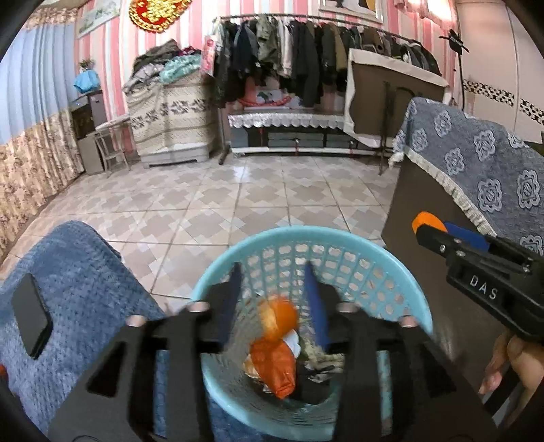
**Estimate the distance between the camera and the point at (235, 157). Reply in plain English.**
About 1866 mm.

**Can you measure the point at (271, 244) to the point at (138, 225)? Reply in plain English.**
My estimate is 1138 mm.

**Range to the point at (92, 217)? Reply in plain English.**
1158 mm.

